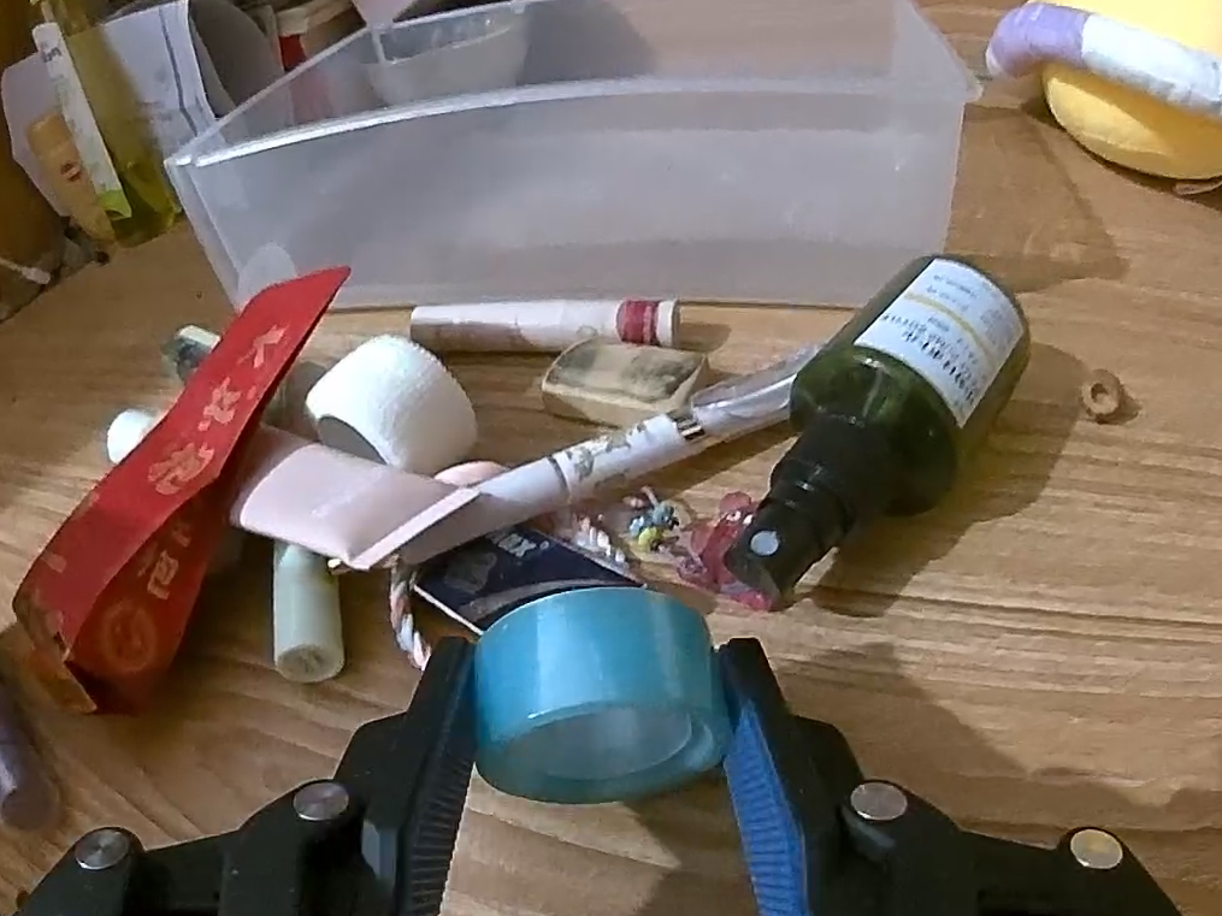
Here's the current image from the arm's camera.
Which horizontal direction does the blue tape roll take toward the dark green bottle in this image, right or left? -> right
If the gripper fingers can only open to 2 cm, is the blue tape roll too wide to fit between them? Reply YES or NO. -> YES
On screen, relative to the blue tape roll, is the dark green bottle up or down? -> up
